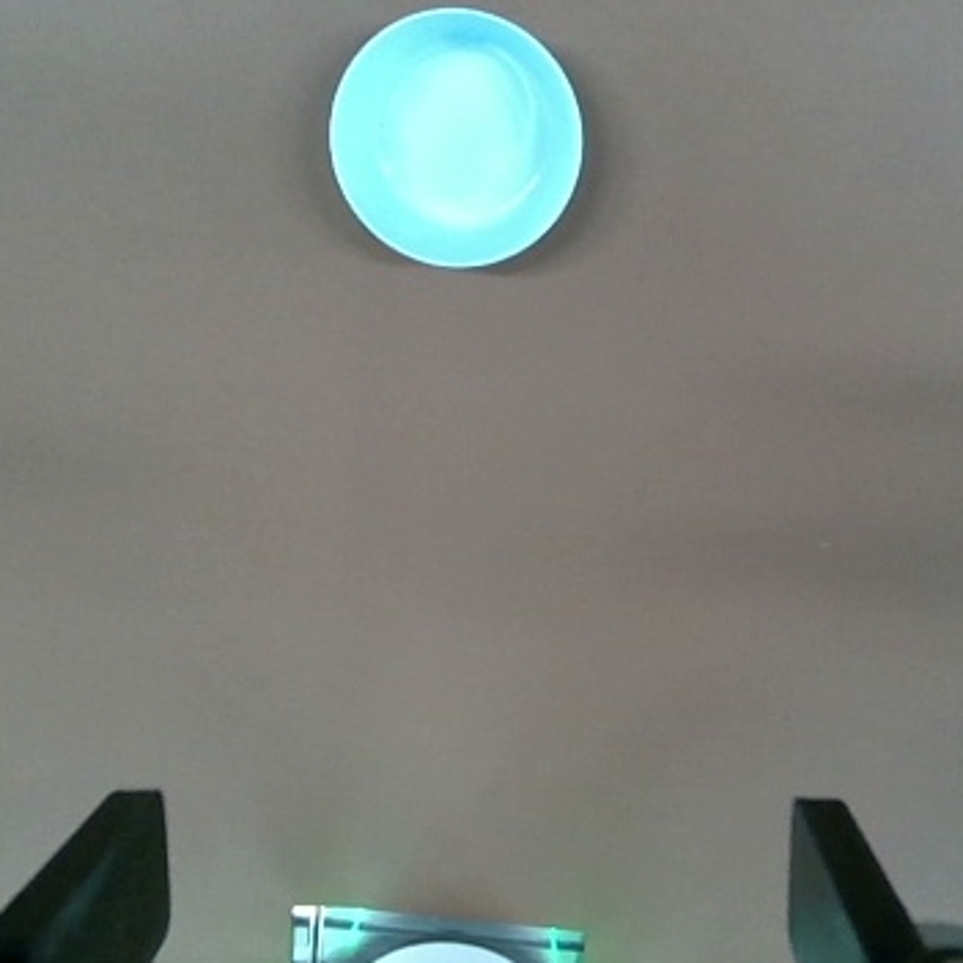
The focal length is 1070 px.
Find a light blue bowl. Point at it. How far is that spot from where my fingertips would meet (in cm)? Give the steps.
Where the fingertips would meet: pixel (488, 821), depth ≈ 16.4 cm
Light blue bowl: pixel (456, 122), depth ≈ 53.9 cm
Forward = object depth - fingertip depth = 53.9 - 16.4 = 37.5 cm
Right of the fingertips ≈ -4.1 cm
Down from the fingertips ≈ -21.9 cm
Straight-line distance = sqrt(forward^2 + right^2 + down^2) = sqrt(37.5^2 + (-4.1)^2 + (-21.9)^2) = 43.6 cm
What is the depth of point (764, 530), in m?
0.613
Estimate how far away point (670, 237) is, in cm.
56.0
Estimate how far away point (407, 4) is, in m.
0.523
